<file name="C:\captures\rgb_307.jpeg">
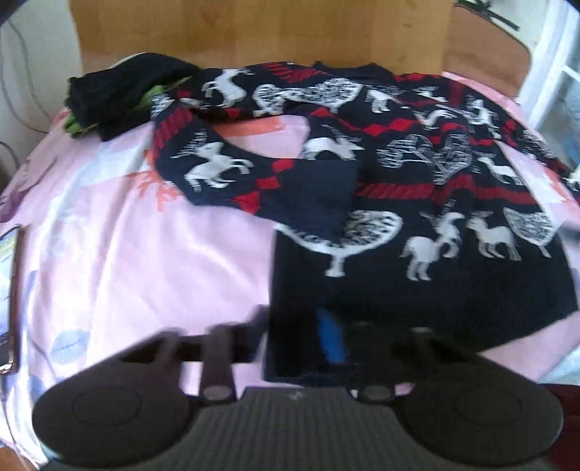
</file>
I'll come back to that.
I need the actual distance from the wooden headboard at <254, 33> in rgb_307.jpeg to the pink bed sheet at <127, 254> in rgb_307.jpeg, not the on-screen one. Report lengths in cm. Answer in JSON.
{"estimate_cm": 45.9}

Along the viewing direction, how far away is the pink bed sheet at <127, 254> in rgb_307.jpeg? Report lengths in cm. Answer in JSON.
{"estimate_cm": 18.3}

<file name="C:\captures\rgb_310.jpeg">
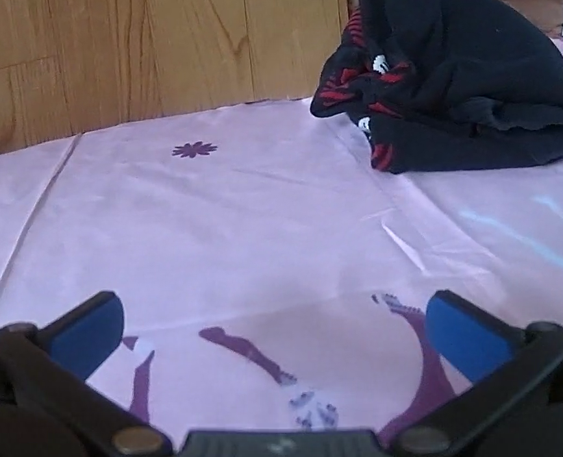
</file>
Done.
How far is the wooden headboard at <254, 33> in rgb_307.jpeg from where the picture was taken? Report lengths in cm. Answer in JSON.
{"estimate_cm": 38.6}

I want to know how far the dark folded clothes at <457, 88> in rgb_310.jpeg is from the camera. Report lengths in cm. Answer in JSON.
{"estimate_cm": 29.1}

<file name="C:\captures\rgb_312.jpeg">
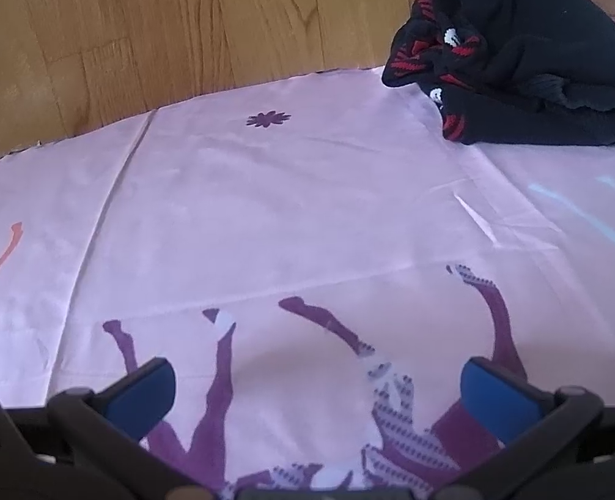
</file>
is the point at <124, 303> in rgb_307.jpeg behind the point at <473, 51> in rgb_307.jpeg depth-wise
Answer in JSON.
{"estimate": false}

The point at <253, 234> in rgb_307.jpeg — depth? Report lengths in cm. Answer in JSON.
{"estimate_cm": 20.2}

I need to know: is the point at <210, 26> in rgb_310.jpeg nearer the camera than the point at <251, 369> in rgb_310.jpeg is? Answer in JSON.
{"estimate": false}

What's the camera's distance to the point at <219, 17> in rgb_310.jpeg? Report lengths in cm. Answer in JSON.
{"estimate_cm": 39.4}

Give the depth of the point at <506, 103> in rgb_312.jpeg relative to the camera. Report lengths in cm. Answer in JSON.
{"estimate_cm": 26.0}

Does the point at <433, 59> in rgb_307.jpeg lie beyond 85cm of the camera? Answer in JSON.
{"estimate": false}

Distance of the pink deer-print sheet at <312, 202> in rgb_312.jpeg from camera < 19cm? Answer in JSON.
{"estimate": false}

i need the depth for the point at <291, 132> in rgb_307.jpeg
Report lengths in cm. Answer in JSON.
{"estimate_cm": 28.8}

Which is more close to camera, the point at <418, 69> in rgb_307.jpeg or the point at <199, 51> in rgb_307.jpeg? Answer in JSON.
{"estimate": "point at <199, 51> in rgb_307.jpeg"}

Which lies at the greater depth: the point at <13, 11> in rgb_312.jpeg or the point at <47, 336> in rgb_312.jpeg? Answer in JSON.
{"estimate": "point at <13, 11> in rgb_312.jpeg"}

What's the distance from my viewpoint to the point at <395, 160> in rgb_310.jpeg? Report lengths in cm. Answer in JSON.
{"estimate_cm": 28.5}

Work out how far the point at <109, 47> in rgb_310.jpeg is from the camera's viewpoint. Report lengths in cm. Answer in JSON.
{"estimate_cm": 38.4}

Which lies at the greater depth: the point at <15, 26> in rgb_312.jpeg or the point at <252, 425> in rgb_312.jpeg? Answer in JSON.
{"estimate": "point at <15, 26> in rgb_312.jpeg"}

